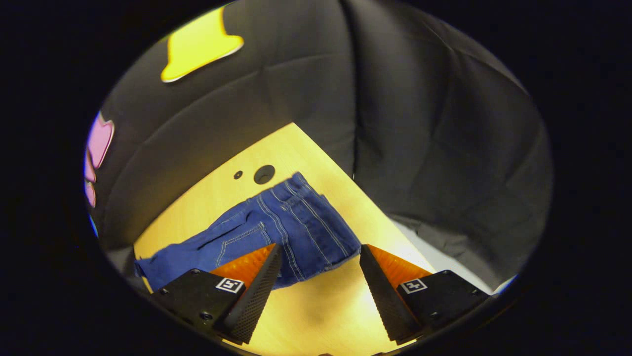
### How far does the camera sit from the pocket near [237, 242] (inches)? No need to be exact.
9 inches

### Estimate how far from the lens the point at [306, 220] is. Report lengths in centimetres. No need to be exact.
23 centimetres

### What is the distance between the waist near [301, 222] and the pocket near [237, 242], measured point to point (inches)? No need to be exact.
5 inches

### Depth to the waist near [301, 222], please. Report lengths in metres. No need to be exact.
0.22 metres

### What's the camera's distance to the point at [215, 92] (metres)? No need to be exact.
0.19 metres

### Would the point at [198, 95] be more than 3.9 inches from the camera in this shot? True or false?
true

